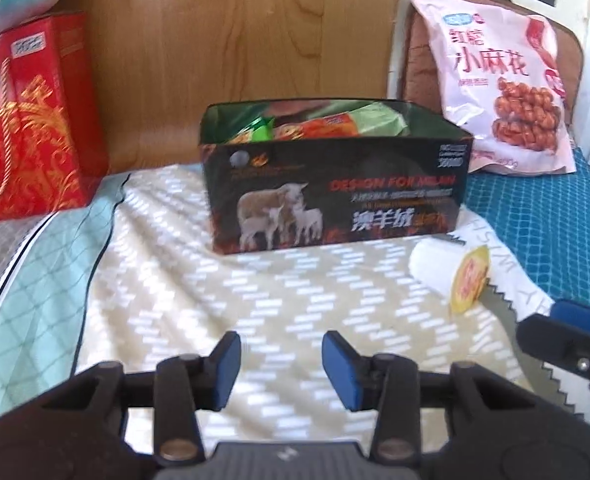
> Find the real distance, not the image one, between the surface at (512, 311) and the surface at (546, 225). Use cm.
14.1 cm
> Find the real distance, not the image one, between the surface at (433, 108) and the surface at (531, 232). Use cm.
23.5 cm
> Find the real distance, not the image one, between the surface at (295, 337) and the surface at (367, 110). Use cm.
22.5 cm
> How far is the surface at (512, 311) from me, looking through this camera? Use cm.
21.6 cm
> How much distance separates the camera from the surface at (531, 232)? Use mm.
284 mm
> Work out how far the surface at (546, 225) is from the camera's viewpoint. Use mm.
296 mm
